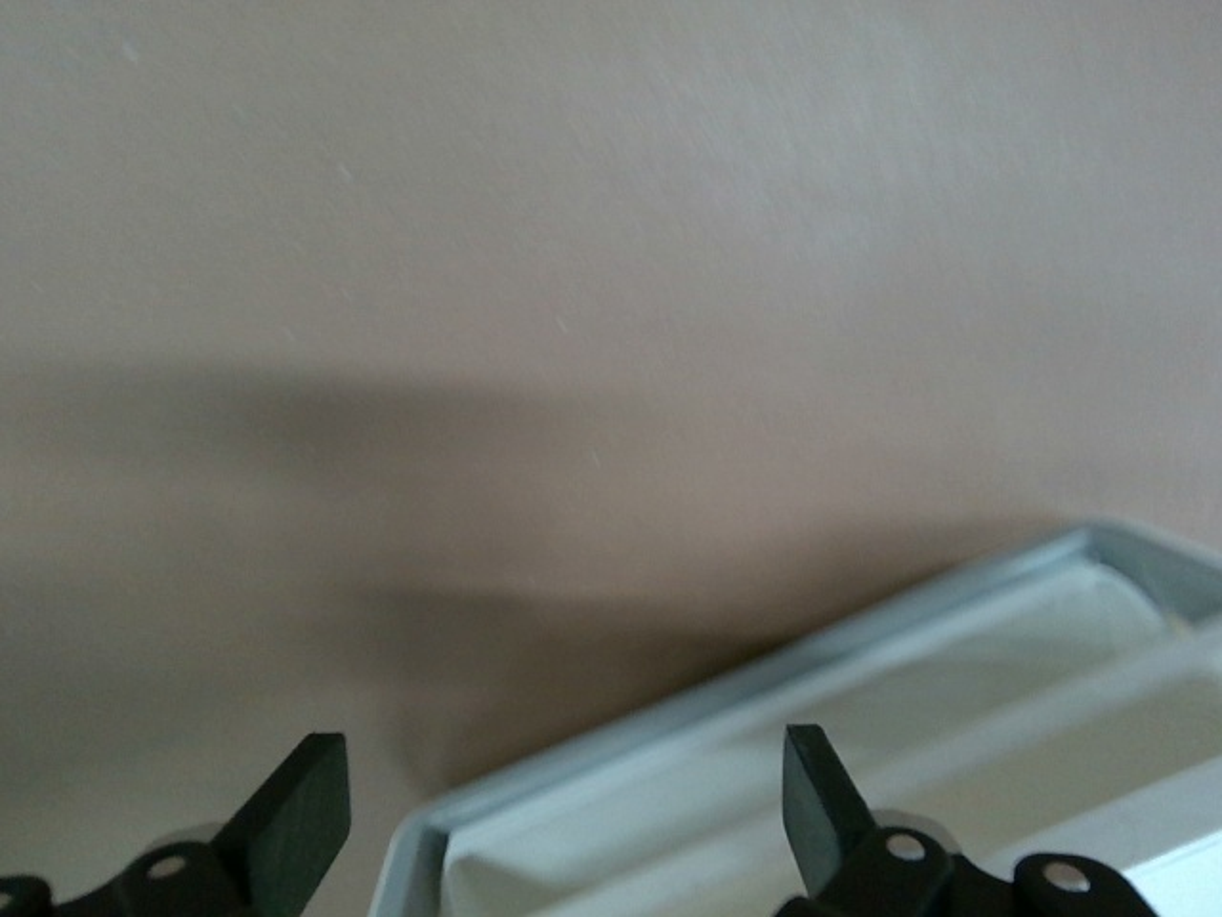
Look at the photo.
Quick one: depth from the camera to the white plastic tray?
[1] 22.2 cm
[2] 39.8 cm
1
